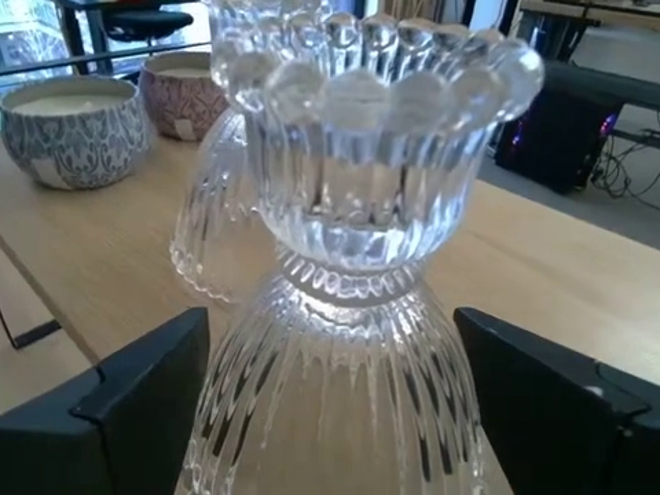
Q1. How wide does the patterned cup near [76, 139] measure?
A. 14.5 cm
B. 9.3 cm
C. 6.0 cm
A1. C. 6.0 cm

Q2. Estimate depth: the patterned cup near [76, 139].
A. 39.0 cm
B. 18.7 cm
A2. B. 18.7 cm

